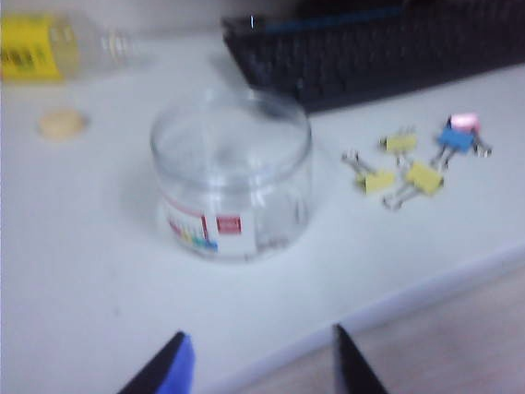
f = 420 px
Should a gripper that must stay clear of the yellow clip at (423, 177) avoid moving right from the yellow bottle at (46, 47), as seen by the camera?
yes

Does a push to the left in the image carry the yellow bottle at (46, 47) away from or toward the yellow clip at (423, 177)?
away from

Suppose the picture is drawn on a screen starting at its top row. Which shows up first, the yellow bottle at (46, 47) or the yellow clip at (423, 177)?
the yellow bottle

